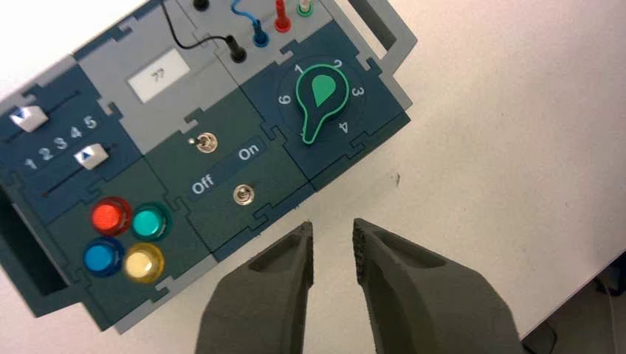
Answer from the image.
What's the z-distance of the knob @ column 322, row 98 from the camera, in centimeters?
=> 24.6
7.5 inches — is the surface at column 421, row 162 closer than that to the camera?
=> No
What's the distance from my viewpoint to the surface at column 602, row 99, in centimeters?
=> 35.8
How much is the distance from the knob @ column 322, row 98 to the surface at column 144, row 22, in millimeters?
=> 170
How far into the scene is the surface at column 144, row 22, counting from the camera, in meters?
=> 0.271
